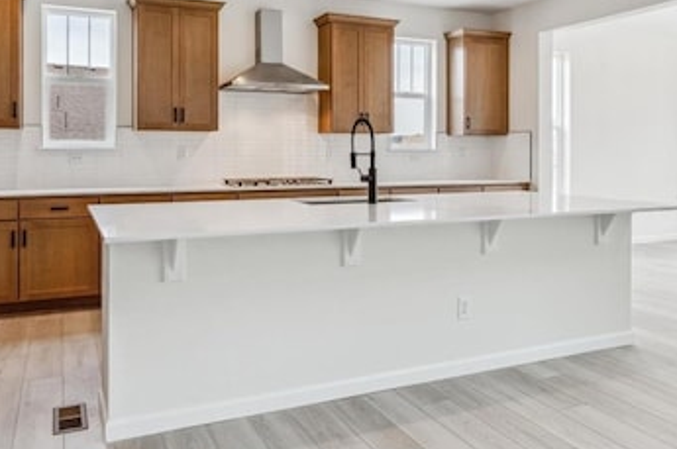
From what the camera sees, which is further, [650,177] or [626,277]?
[650,177]

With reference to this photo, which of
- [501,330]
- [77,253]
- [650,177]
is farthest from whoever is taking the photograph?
[650,177]

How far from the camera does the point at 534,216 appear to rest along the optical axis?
3.05 m

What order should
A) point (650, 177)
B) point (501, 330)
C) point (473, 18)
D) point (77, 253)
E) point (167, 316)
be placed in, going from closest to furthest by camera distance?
point (167, 316) → point (501, 330) → point (77, 253) → point (473, 18) → point (650, 177)

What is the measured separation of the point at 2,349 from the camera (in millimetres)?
3880

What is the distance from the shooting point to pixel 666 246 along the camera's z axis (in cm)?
793

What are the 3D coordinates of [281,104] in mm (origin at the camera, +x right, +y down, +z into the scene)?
(-542, -1149, 5914)

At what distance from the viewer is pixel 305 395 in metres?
3.05

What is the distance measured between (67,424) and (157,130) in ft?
9.75

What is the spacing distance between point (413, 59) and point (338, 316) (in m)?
4.14

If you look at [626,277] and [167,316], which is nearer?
[167,316]

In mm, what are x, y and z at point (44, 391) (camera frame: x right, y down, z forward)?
(-1470, 823, 3224)

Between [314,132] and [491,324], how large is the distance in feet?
10.3

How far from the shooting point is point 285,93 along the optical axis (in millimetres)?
5862

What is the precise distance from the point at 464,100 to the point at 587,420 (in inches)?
165

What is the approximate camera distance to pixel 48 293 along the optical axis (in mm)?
4648

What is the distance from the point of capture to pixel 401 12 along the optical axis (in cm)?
636

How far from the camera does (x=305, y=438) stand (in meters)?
2.71

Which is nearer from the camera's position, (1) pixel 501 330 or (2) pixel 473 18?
(1) pixel 501 330

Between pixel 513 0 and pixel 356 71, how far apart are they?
184 cm

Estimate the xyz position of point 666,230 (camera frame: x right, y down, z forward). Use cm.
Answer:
(429, 6, 832)

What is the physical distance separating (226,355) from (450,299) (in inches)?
48.1

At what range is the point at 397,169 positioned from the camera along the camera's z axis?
6518 millimetres
